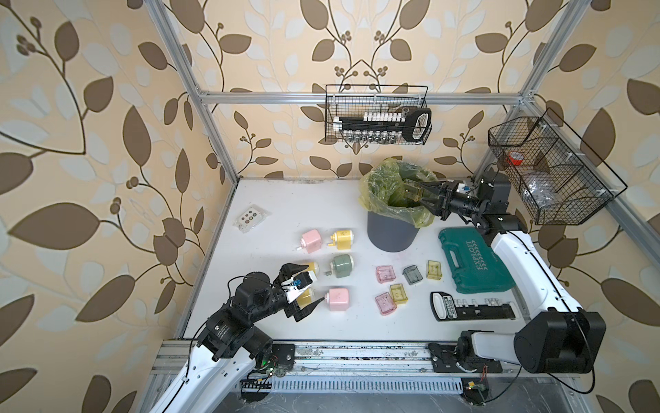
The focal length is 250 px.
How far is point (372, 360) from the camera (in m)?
0.76
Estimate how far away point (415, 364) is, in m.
0.75
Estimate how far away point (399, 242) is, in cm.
100.0
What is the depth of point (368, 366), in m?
0.74
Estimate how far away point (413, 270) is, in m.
0.93
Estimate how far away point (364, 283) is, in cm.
91.3
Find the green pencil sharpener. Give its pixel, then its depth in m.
(341, 265), 0.866 m
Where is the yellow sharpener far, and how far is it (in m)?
(342, 240), 0.944 m
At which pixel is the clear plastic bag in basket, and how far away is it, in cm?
(542, 191), 71.2 cm
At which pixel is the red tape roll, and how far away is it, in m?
(514, 158), 0.819 m
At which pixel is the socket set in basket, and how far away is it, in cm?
(414, 125), 85.0 cm
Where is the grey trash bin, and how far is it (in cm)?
(386, 236), 100.2 cm
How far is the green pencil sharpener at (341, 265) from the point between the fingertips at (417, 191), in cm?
35.3
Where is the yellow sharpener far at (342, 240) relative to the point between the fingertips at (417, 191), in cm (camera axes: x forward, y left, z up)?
19.7, 22.0, -17.2
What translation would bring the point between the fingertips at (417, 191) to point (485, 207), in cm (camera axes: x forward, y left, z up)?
-14.7, -11.7, -4.6
